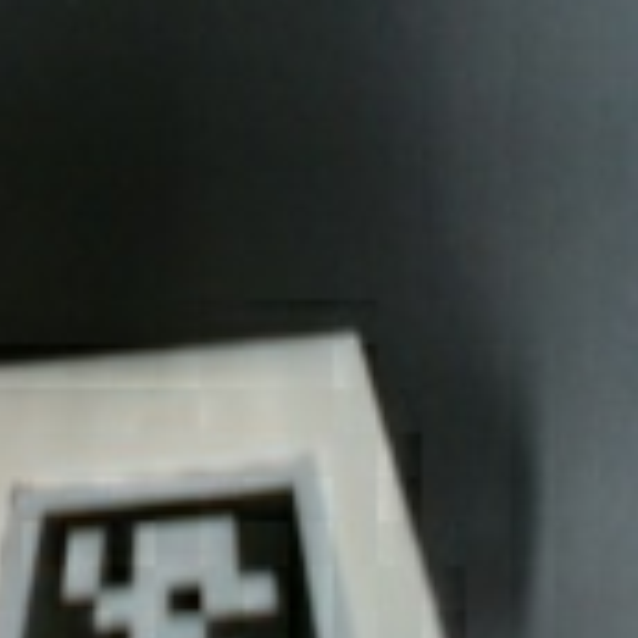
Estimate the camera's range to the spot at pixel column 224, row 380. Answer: 7.9 centimeters
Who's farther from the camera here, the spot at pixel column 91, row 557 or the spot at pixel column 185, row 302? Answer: The spot at pixel column 185, row 302
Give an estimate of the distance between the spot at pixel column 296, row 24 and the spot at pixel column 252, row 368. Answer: 1.8 centimeters
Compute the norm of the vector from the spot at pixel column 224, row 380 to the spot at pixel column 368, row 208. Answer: 1.6 centimeters
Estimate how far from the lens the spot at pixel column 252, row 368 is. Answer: 8.0 centimeters
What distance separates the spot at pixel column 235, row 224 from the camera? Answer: 8.2 centimeters
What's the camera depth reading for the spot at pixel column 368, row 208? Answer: 8.3 centimeters
